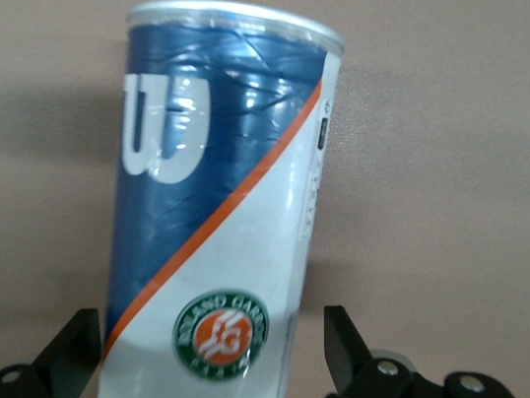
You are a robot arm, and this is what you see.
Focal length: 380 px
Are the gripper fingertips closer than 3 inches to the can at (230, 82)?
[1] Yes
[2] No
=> 2
